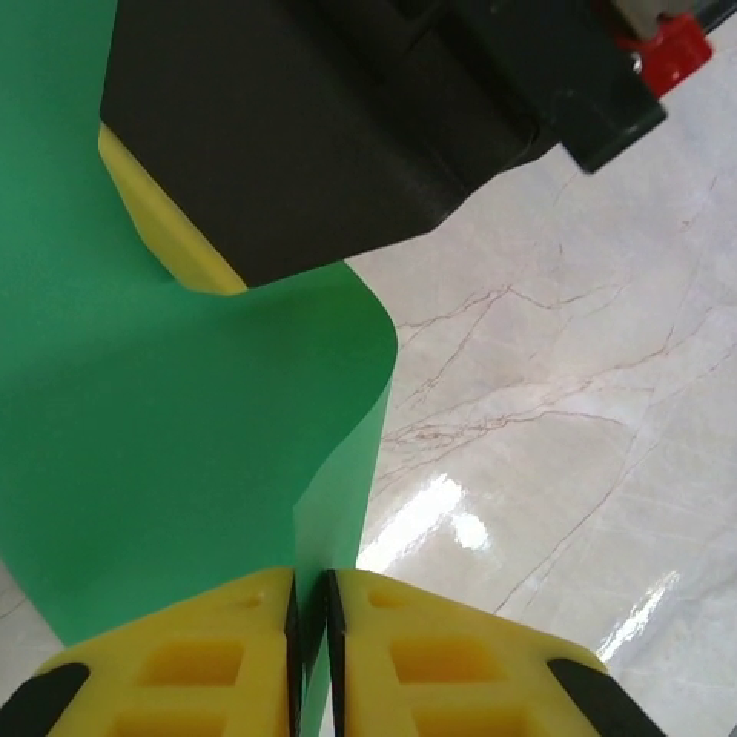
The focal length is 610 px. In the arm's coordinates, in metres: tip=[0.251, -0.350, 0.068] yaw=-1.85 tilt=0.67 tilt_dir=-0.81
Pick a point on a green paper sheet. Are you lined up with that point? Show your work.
Green paper sheet: pixel (151, 441)
Spot straight below the gripper: (315, 598)
Gap right in the picture: about -0.019 m
Gap up in the picture: about 0.024 m
Picture right, in the arm's axes = (cos(yaw), sin(yaw)) = (cos(-1.85), sin(-1.85)) = (-0.276, -0.961)
Picture up, in the arm's axes = (-sin(yaw), cos(yaw)) = (0.961, -0.276)
Move = gap right * picture right + gap up * picture up = -0.019 * (-0.276, -0.961) + 0.024 * (0.961, -0.276) = (0.028, 0.012) m
Goal = tip + move = (0.251, -0.350) + (0.028, 0.012) = (0.279, -0.338) m
Distance to move = sqrt(0.028^2 + 0.012^2) = 0.030 m
Lined up (within 0.02 m)? 0.030 >= 0.02, so no
